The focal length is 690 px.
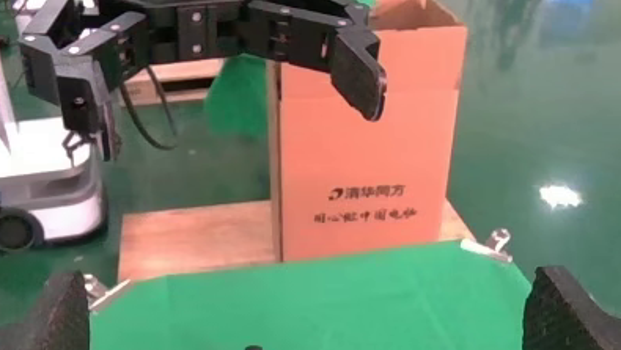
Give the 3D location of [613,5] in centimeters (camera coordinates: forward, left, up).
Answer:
(391.9, -162.6, 90.2)

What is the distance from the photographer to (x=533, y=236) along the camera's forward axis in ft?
6.71

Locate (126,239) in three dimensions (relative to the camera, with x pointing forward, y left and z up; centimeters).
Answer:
(221.1, 60.5, -21.1)

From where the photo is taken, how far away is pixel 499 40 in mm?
3455

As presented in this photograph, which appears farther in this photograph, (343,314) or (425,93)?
(425,93)

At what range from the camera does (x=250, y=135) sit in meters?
2.91

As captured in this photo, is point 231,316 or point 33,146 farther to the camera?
point 33,146

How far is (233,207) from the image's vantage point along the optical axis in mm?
2377

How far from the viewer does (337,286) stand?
92.3cm

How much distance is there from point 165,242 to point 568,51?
7.083 feet

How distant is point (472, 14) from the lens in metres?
3.80

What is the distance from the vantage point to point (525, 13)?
3829mm

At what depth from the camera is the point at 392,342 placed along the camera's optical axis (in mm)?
821

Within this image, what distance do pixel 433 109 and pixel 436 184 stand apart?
0.664 feet

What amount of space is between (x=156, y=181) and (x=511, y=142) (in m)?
1.31

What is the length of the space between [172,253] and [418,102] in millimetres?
1002
